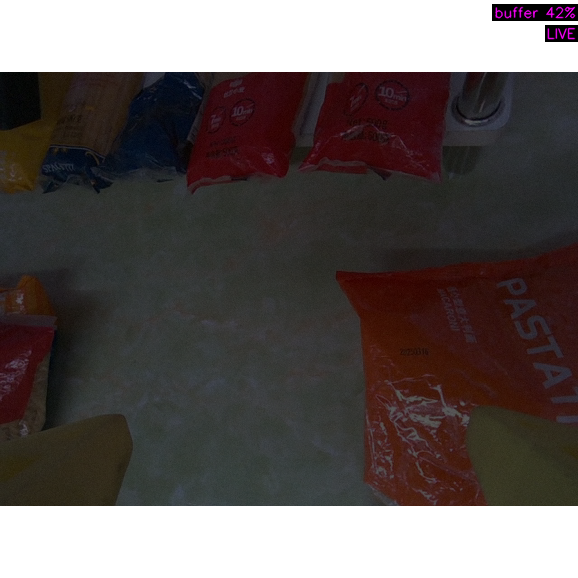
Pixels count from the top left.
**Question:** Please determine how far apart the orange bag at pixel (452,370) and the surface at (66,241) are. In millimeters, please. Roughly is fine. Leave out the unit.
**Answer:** 411

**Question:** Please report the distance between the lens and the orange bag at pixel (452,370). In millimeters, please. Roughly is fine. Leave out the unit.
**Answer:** 198

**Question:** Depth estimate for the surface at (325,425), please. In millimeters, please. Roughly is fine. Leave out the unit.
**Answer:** 268

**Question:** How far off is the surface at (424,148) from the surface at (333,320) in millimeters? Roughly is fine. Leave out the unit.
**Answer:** 143

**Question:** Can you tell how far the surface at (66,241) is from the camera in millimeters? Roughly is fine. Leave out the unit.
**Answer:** 395

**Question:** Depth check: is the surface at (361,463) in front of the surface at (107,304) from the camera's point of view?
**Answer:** Yes.

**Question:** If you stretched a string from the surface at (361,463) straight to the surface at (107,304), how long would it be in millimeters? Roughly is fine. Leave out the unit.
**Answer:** 283

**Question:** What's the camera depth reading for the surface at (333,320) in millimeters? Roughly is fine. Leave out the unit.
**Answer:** 287

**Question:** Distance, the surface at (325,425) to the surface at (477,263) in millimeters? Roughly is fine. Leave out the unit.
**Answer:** 162

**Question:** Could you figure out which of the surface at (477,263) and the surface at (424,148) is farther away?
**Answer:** surface at (477,263)

